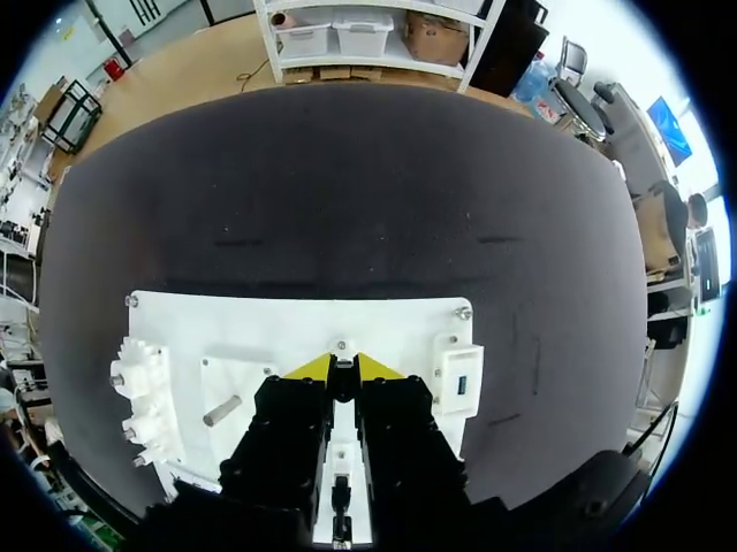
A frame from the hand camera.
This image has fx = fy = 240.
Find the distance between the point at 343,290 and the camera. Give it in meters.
About 0.169 m.
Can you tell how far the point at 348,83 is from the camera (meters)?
About 0.205 m.
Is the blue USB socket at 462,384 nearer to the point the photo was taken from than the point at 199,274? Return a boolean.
True
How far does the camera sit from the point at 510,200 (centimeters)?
About 18.6 cm.
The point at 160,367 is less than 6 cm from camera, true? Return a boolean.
False
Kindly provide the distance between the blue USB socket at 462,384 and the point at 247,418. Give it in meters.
About 0.149 m.
